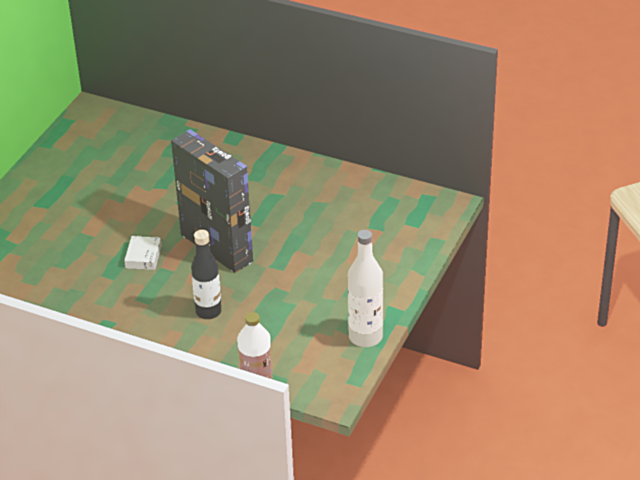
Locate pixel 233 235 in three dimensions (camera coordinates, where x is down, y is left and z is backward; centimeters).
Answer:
(-1.0, 19.9, -389.6)

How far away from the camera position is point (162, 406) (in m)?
3.301

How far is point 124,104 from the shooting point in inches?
176.24

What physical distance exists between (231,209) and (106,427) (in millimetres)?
654

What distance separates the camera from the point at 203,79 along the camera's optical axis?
169.54 inches

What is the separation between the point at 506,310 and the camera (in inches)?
185.87

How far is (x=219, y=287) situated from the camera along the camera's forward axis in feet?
12.563

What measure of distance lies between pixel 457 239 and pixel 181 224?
659mm

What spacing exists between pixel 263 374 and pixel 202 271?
288 millimetres

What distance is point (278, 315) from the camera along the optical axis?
3.863 m

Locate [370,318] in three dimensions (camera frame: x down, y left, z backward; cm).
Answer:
(17.2, -11.1, -372.4)

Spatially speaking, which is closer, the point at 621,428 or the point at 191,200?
the point at 191,200

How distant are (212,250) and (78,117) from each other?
0.676 meters

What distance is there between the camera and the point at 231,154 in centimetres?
430.7

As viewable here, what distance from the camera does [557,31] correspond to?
5.727 meters

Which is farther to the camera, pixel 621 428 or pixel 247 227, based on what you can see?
pixel 621 428

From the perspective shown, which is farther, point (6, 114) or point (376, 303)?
point (6, 114)
